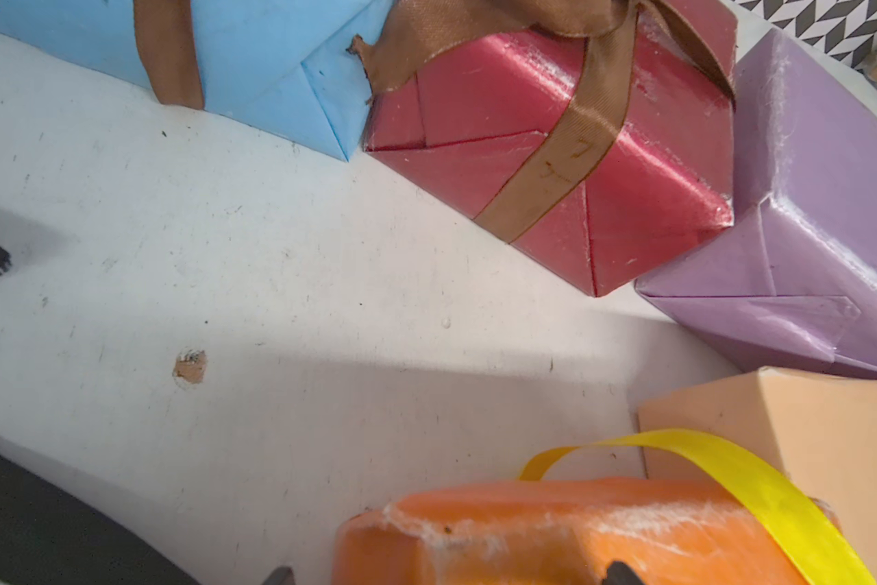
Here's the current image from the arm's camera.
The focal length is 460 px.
Operator: Where should a highlight box go to cover the orange box at pixel column 858, row 440, left or right?
[a] right
[b] left
Robot: [a] right
Operator: Which way must the camera pan, right or left, for the orange box at pixel column 858, row 440 to leave the frame without ever passing the middle?
[a] left
[b] right
Robot: [a] left
